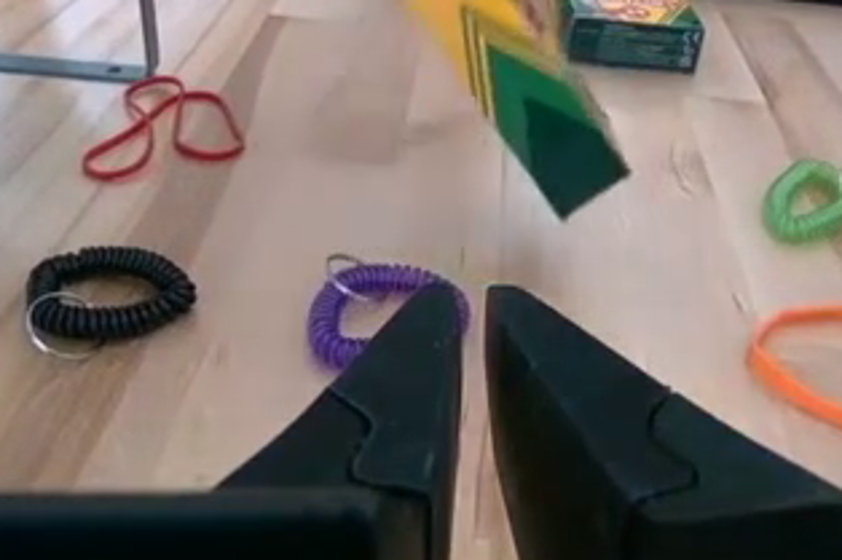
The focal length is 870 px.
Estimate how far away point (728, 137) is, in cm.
42.1
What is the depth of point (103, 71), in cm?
43.2
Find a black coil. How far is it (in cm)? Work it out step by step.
Position in the image: (100, 322)
Edge pixels: (28, 296), (194, 296)
Size in pixels = 194 − 28 = 166 px
Actual size ≈ 5.4 cm
Depth = focal length × actual size ÷ size in pixels = 870 × 5.4 ÷ 166 = 28.3 cm
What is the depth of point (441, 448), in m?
0.068
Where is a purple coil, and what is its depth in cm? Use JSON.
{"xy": [368, 280], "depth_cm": 30.4}
